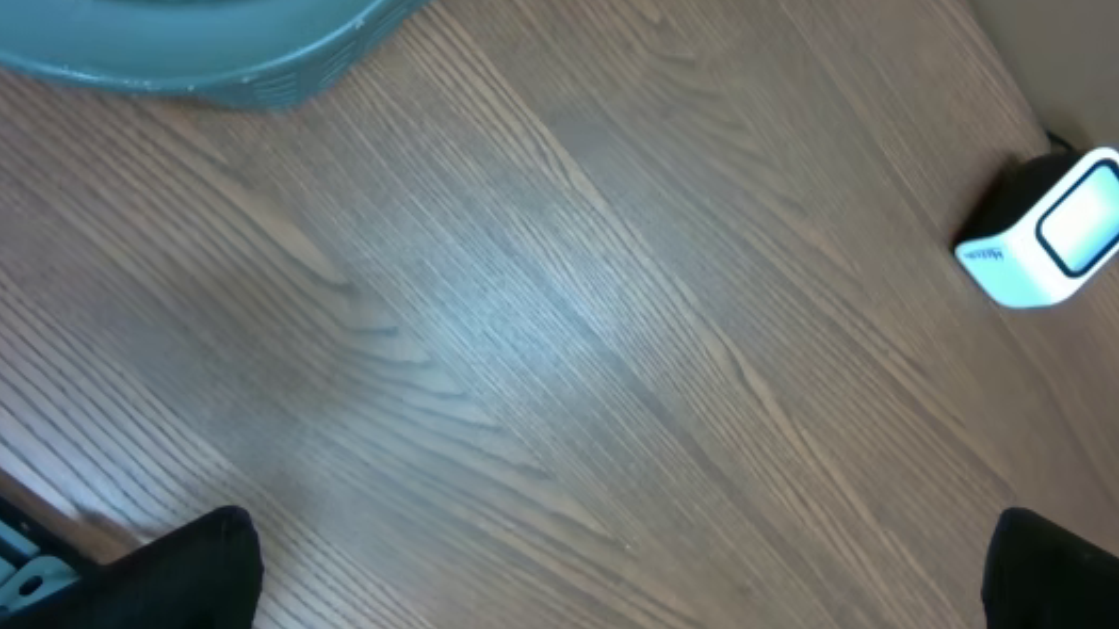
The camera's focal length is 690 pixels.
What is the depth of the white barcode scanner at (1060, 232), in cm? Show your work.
Physical size ≈ 10.7 cm
Opposite edges: (1009, 175), (1096, 271)
Size in the image = √((1096 - 1009)² + (271 - 175)²) = 130 px
Distance from the camera = focal length · physical size / size in the image = 690 · 10.7 / 130 = 56.8 cm
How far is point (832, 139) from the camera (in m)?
0.55
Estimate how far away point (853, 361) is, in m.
0.57
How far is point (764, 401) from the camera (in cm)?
53.5
